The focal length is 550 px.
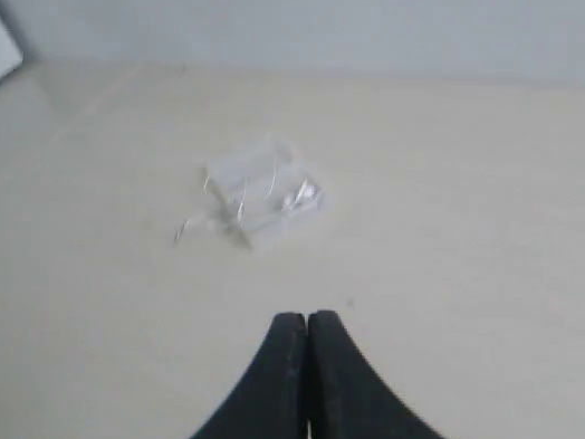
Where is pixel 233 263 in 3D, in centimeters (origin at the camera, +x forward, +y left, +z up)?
(62.0, 6.6, -4.9)

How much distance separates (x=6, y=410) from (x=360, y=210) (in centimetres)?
41.7

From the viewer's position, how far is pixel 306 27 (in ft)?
2.72

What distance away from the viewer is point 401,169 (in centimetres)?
66.1

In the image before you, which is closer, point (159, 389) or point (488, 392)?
point (488, 392)

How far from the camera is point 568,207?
550 millimetres

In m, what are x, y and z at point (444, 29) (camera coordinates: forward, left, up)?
(0.715, -0.200, 0.249)

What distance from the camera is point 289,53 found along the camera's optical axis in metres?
0.89

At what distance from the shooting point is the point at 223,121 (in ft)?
2.81

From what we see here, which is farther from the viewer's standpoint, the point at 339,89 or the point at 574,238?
the point at 339,89

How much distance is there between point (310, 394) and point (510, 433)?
1.201ft

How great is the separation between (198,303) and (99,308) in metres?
0.12

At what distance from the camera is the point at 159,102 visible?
961 millimetres

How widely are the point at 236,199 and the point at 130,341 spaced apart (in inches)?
8.49

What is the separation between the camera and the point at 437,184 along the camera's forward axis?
625 mm

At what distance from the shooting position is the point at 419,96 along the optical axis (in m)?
0.76
